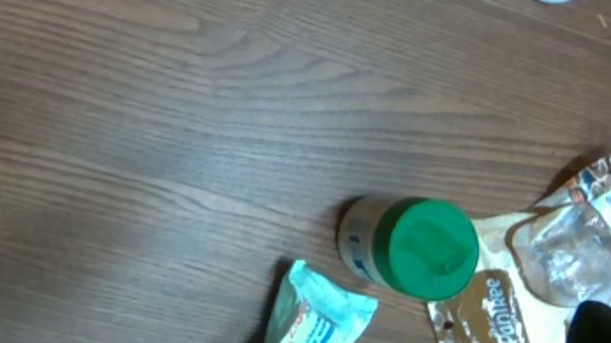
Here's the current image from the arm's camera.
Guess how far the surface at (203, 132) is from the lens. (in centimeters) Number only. 41.8
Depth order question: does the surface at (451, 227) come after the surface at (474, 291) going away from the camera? no
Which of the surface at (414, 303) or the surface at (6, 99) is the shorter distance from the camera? surface at (6, 99)
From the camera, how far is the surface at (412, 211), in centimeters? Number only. 37.9
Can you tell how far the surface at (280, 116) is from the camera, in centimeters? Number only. 43.8
